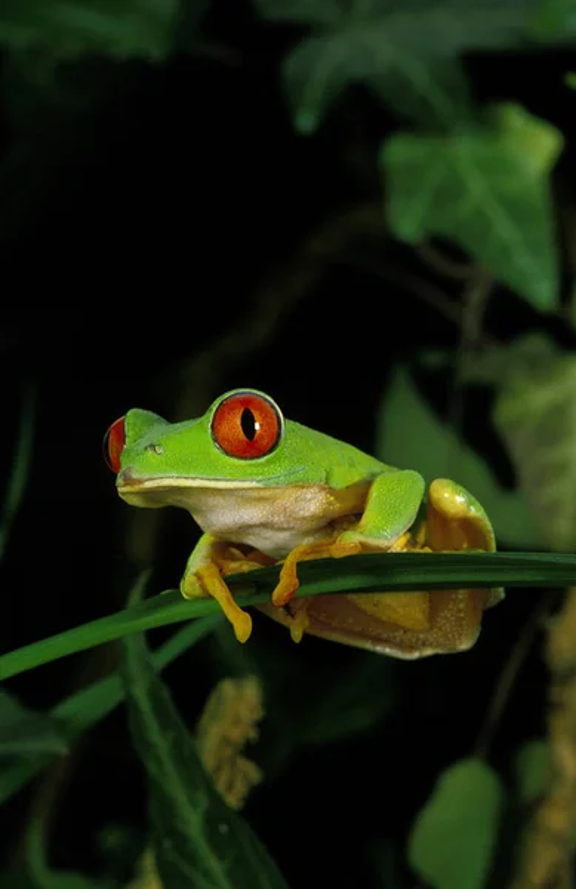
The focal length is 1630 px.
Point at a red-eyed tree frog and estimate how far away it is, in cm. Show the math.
Position in the image: (302, 520)
Endpoints: (110, 428), (486, 606)
Size in the image = √((486 - 110)² + (606 - 428)²) = 416 px
Real size ≈ 5.4 cm
Distance from the camera = focal length × real size / size in the image = 1630 × 5.4 / 416 = 21.2 cm
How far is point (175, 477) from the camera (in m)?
0.20
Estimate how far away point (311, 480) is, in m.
0.21
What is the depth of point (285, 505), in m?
0.21
